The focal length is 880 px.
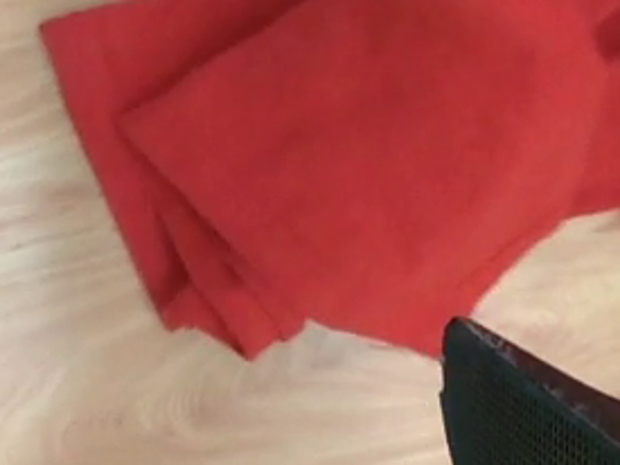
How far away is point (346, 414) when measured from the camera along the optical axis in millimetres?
362

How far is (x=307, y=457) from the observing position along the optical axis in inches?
14.18

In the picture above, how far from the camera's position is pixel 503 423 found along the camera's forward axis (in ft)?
0.406

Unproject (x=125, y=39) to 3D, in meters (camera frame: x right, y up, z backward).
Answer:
(-0.070, 0.073, -0.325)

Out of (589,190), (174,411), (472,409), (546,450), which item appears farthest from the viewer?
(589,190)

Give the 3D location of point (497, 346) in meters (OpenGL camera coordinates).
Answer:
(0.027, -0.017, -0.133)

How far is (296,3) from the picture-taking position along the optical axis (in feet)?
1.100

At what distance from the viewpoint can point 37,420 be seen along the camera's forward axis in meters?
0.334

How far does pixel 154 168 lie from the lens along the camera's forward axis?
329mm

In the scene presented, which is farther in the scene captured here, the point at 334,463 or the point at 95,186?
the point at 334,463

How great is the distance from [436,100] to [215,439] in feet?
0.513

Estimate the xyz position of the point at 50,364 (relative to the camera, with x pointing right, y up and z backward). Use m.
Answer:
(-0.101, -0.051, -0.333)

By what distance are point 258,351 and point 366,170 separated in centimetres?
7.8

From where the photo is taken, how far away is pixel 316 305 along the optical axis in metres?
0.336

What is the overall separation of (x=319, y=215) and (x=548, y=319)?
0.367ft

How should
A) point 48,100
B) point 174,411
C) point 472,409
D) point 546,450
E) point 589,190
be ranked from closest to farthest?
point 546,450 → point 472,409 → point 48,100 → point 174,411 → point 589,190

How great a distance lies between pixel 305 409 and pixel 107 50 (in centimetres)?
16.1

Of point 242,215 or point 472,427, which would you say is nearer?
point 472,427

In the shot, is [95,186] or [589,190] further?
[589,190]

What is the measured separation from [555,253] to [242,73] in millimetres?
150

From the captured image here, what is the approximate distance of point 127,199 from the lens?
1.085 ft

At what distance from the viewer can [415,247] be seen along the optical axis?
33.0cm

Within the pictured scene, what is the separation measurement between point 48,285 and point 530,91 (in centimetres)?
18.9
